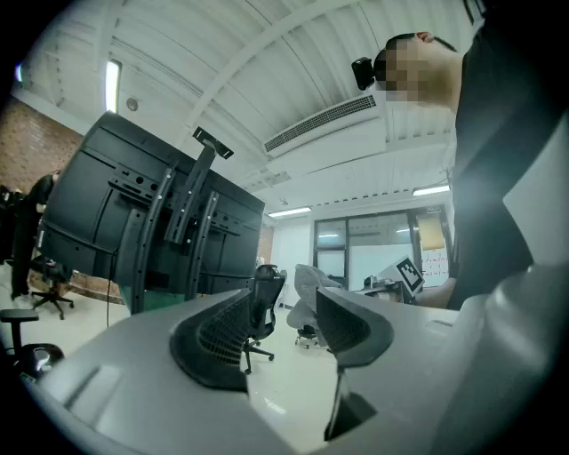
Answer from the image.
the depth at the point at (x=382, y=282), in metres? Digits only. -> 0.184
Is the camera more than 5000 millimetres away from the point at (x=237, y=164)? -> no
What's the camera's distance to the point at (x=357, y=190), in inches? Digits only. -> 111.9
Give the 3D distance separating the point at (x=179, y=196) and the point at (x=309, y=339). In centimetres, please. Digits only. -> 254.0
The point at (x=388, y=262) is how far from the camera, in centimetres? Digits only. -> 273.3
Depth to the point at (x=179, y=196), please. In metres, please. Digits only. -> 0.491
